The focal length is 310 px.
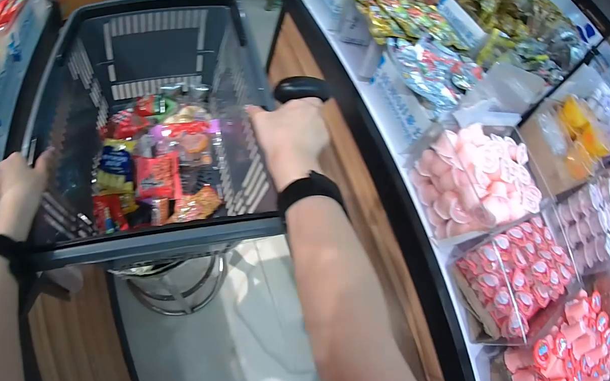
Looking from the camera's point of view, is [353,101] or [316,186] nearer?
[316,186]

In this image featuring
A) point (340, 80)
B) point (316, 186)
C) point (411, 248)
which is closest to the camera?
point (316, 186)

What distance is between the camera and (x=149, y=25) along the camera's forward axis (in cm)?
47.1

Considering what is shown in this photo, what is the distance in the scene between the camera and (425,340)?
0.531 metres

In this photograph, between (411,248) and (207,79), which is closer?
(411,248)

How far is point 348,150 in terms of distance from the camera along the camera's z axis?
2.303ft

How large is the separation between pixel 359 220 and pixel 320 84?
1.291 feet

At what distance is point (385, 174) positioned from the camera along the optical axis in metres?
0.573

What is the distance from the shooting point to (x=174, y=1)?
0.482 metres

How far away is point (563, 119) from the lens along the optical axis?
562 millimetres

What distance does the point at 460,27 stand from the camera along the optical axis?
2.253 feet

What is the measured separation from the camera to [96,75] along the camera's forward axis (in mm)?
474

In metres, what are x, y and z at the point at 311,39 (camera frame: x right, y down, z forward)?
(0.019, -0.397, 0.744)

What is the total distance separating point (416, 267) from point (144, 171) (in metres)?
0.515

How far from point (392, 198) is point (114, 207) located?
0.499 metres

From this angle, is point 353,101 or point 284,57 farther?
point 284,57

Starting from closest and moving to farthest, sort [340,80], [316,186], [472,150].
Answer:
[316,186], [472,150], [340,80]

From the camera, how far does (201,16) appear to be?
1.654 ft

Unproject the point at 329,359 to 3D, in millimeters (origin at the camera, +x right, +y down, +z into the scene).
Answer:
(16, 108, 177)

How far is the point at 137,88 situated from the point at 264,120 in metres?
0.416

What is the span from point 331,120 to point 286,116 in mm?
436

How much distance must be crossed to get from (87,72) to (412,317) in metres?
0.801

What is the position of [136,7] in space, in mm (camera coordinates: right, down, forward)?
(-327, -367, 463)
